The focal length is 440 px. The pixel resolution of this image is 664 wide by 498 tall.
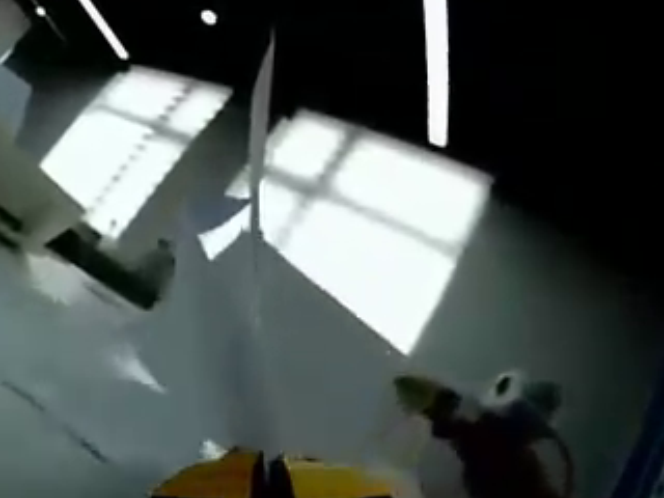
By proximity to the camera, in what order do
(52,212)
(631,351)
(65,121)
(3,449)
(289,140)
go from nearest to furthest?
(3,449), (52,212), (631,351), (289,140), (65,121)

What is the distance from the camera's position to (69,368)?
316 millimetres

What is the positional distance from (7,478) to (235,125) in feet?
12.16

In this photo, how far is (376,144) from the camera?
328.6cm

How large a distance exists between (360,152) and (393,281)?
108.3cm

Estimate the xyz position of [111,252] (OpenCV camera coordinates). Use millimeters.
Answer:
(-1416, 18, 2569)

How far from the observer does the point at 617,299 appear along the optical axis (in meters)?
2.37

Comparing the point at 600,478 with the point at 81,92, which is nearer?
the point at 600,478

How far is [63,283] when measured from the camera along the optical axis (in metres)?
0.72

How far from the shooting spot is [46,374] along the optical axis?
26.1cm

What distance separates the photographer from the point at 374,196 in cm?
306.1

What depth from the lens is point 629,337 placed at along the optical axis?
2226 mm

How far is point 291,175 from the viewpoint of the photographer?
3263 millimetres

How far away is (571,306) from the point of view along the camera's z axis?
2.43 m

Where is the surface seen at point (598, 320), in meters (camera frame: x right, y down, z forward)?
(1.679, 0.427, 2.339)

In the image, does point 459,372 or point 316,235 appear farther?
point 316,235

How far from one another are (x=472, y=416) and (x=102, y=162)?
4091 mm

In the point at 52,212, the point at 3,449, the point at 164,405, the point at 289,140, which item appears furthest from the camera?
the point at 289,140

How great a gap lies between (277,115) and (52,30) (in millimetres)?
3513

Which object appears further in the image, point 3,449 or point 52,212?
point 52,212

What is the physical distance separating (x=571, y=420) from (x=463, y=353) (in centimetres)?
78.3

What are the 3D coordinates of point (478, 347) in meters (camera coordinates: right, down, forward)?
(0.871, 0.566, 2.432)

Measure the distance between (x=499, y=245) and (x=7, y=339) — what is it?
9.231ft
